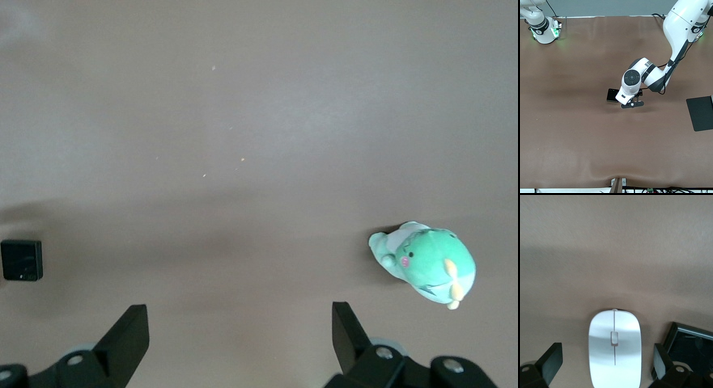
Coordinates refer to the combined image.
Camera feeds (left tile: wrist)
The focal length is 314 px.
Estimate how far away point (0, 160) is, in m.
0.612
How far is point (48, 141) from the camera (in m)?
0.606
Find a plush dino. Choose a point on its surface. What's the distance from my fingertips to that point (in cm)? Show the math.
Where the fingertips would meet: at (240, 309), depth ≈ 16.4 cm
Plush dino: at (425, 263), depth ≈ 45.6 cm
Ahead = object depth - fingertip depth = 45.6 - 16.4 = 29.2 cm
Right of the fingertips ≈ 25.2 cm
Down from the fingertips ≈ 4.0 cm
Distance = √(ahead² + right² + down²) = √(29.2² + 25.2² + 4.0²) = 38.8 cm
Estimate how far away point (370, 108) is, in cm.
58.8
